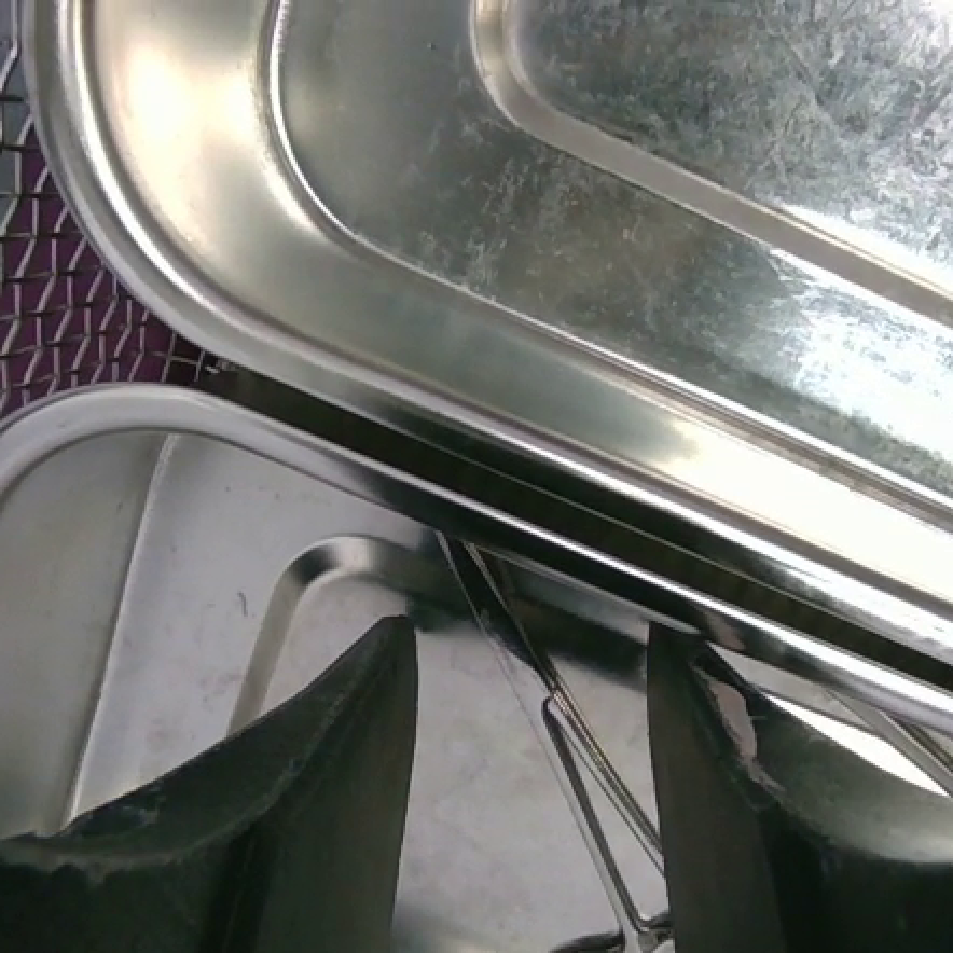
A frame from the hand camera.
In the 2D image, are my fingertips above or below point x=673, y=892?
The fingertips appear above point x=673, y=892 in the 2D image.
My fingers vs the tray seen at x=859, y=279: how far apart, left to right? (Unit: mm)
The left/right displacement of the tray seen at x=859, y=279 relative to the tool tip is 48 millimeters right.
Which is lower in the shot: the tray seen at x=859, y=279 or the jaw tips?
In the shot, the jaw tips appear lower than the tray seen at x=859, y=279.
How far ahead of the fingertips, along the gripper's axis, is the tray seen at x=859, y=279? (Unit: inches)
Counting only the direction the gripper points, the tray seen at x=859, y=279 is ahead of the jaw tips by 1.2 inches.
